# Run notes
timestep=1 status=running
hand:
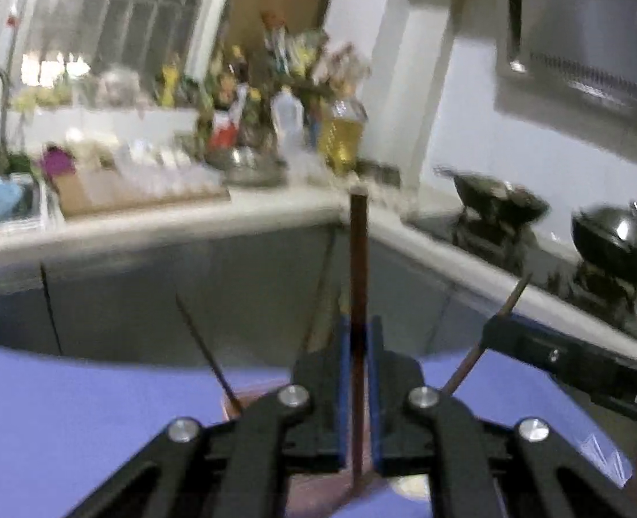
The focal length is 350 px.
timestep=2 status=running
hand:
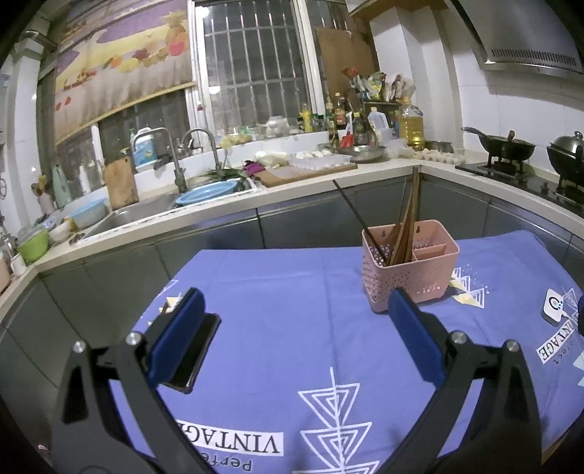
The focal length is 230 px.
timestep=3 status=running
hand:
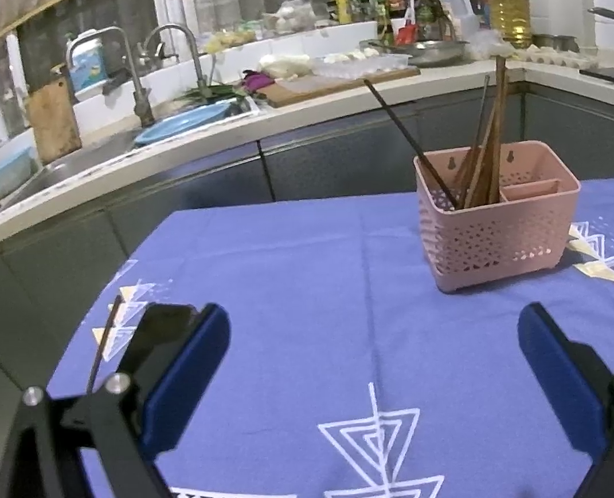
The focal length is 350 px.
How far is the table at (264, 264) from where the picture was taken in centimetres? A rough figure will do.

about 46 cm

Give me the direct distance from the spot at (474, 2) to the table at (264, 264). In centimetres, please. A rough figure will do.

about 117 cm

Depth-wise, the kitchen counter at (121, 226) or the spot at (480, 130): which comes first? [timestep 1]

the kitchen counter at (121, 226)

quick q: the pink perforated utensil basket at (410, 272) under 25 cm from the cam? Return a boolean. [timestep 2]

false

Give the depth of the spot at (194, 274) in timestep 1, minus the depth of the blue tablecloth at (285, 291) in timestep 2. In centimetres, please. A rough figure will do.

28 cm

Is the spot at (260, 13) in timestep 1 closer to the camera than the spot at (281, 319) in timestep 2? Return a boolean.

false

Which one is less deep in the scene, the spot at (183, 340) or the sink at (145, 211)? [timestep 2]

the spot at (183, 340)

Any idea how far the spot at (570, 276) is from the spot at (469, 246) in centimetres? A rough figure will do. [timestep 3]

about 14 cm

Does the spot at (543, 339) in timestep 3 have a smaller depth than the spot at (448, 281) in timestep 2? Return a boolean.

true

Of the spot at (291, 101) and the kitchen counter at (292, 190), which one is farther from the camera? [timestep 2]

the spot at (291, 101)

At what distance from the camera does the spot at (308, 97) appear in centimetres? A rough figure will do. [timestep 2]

about 127 cm

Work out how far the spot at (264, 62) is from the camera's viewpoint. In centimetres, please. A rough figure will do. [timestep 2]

about 118 cm

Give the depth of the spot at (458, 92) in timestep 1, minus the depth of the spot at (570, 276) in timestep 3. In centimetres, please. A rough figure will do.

83 cm

